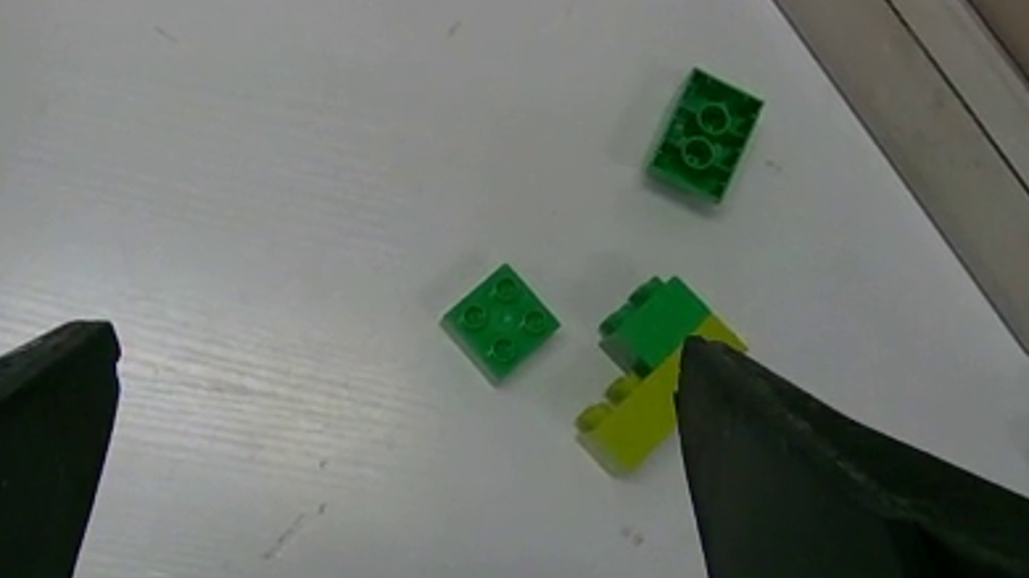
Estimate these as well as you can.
The true width of the green lego at (499,323) is 0.031 metres.
